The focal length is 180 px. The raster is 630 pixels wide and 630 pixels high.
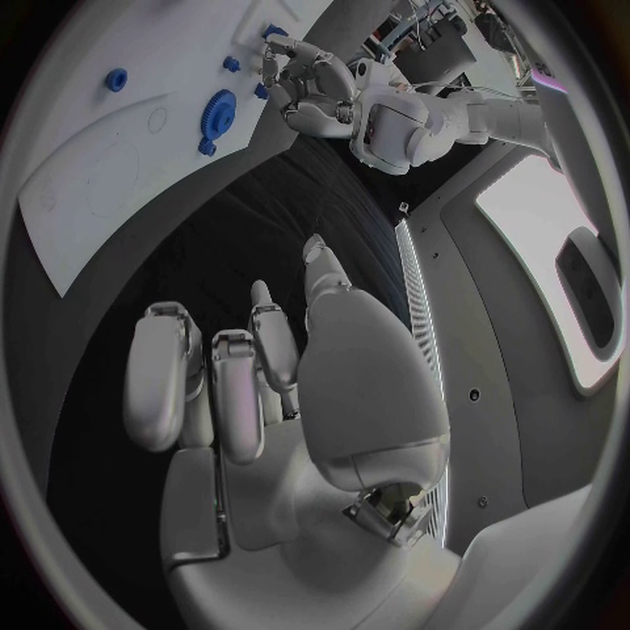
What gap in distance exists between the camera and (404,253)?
2.35 metres

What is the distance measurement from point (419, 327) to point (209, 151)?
1954 mm

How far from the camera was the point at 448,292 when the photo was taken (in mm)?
1521

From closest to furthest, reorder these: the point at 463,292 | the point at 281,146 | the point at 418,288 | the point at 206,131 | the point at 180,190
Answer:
the point at 206,131 → the point at 180,190 → the point at 281,146 → the point at 463,292 → the point at 418,288

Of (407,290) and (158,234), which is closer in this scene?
(158,234)

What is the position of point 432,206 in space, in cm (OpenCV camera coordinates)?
(195.8, -137.8, 223.9)

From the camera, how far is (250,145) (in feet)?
1.08

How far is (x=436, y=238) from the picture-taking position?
6.410 ft

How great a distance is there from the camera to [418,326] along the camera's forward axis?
1659mm

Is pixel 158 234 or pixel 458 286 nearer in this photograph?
pixel 158 234

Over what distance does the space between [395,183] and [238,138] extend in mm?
3024

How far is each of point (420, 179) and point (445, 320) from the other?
2088 millimetres

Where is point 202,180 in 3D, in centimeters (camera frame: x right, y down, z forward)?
(-19.7, -19.7, 25.5)

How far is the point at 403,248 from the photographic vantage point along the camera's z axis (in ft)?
7.91

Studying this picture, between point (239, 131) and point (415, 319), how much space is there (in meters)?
1.97

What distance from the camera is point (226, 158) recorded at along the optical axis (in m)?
0.28

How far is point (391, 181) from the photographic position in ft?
7.92

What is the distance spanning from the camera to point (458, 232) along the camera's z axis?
64.10 inches

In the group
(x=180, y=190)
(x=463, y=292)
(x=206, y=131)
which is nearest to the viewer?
(x=206, y=131)

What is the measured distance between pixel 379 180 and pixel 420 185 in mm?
724

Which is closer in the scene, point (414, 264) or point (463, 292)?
point (463, 292)

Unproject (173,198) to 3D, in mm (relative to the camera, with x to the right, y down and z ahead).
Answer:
(-211, -144, 205)

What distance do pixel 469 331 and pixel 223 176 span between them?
183.8 centimetres
